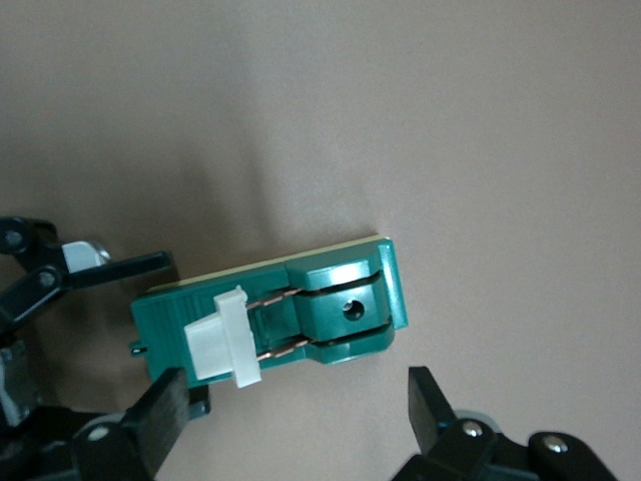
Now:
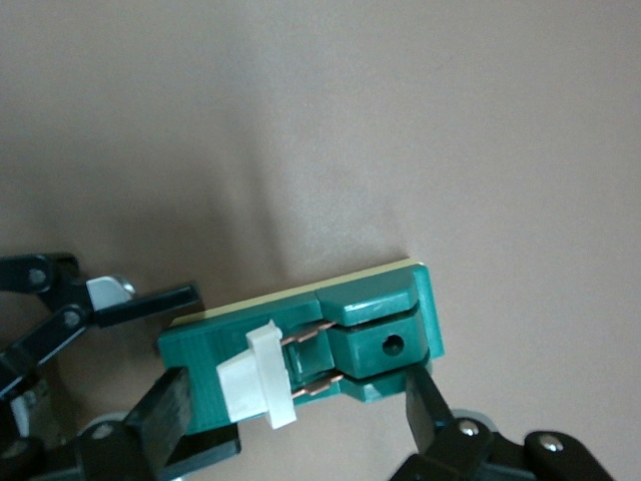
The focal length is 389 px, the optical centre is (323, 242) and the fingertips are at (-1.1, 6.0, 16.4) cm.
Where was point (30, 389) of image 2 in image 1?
[7, 347]
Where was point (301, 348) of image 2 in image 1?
[268, 313]
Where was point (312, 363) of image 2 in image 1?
[279, 328]
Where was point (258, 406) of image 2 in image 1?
[225, 366]
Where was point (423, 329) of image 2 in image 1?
[386, 298]
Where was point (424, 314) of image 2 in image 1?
[388, 285]
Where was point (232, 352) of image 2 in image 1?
[201, 315]
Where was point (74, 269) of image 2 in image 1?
[51, 233]
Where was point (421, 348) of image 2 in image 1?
[381, 314]
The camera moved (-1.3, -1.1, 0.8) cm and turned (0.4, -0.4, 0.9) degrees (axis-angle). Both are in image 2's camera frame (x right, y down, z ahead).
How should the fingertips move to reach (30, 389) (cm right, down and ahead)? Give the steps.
In image 1: (7, 347)
Lens distortion: small
Without the rotation = (7, 347) rotated by (-0.4, 0.4, -0.9) degrees = (13, 354)
Disparity in y = 354 − 389 = -35 px
Pixels from centre = 354 − 242 = 112 px
Depth = (focal length × move down − pixels from centre × move ahead) / disparity = (389 × (-1.1) − 112 × 0.8) / (-35) = (-427.9 − 89.6) / (-35) = -517.5 / (-35) = 14.8 cm
Right of the camera ≈ -11.3 cm
Down from the camera ≈ 5.7 cm
Offset = (right, down, depth) − fingertips = (-11.3, 5.7, 14.8) − (-1.1, 6.0, 16.4) = (-10.2, -0.3, -1.6) cm
Would the fingertips close on that exact spot? no
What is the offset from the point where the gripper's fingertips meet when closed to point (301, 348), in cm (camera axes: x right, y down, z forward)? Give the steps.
In image 1: (268, 313)
Lens distortion: small
Without the rotation = (268, 313) rotated by (-0.4, 0.4, -0.9) degrees = (272, 317)
Disparity in y = 317 − 348 = -31 px
Pixels from centre = 317 − 242 = 75 px
Depth = (focal length × move down − pixels from centre × move ahead) / disparity = (389 × (-1.1) − 75 × 0.8) / (-31) = (-427.9 − 60) / (-31) = -487.9 / (-31) = 15.7 cm
Right of the camera = (x − centre x) × depth / focal length = (301 − 323) × 15.7 / 389 = -0.9 cm
Down from the camera = (y − centre y) × depth / focal length = (348 − 242) × 15.7 / 389 = 4.3 cm
Offset = (right, down, depth) − fingertips = (-0.9, 4.3, 15.7) − (-1.1, 6.0, 16.4) = (0.2, -1.7, -0.7) cm
Would the fingertips close on that exact spot? maybe
